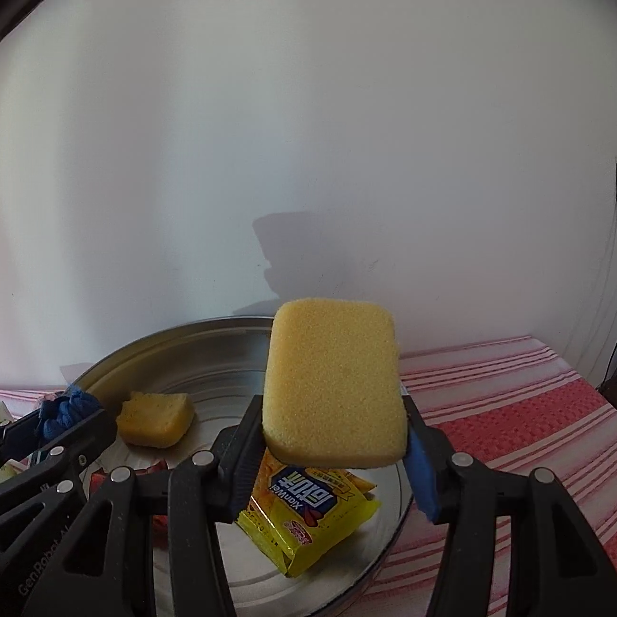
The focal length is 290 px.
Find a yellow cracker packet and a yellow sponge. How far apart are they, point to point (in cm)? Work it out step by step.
Yellow cracker packet: at (299, 513), depth ≈ 11.7 cm
Yellow sponge: at (333, 406), depth ≈ 10.1 cm
Difference in the image plane ≈ 6.3 cm
Depth difference = 11.7 - 10.1 = 1.6 cm
Total distance = √(difference in the image plane² + depth difference²) = √(6.3² + 1.6²) = 6.5 cm
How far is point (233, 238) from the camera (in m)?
0.234
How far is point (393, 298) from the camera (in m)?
0.285
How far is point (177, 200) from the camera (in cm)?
21.0
